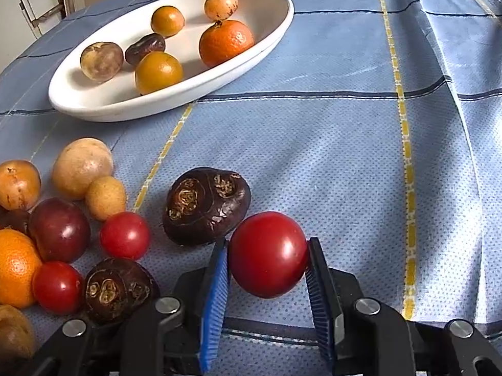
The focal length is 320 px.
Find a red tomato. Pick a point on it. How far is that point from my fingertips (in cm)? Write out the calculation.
Where the fingertips would meet: at (271, 254), depth ≈ 12.9 cm
Red tomato: at (268, 247), depth ≈ 11.0 cm
Forward = object depth − fingertip depth = 11.0 − 12.9 = -1.9 cm
Right of the fingertips ≈ -0.1 cm
Down from the fingertips ≈ -0.8 cm
Total distance = √(forward² + right² + down²) = √((-1.9)² + (-0.1)² + (-0.8)²) = 2.1 cm
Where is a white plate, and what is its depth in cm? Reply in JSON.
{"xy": [265, 9], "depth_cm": 30.7}
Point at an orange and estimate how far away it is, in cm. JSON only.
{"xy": [9, 260], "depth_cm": 12.4}
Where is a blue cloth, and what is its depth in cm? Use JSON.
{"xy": [413, 122], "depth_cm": 18.9}
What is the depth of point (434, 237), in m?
0.127
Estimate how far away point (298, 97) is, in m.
0.227
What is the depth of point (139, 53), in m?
0.273
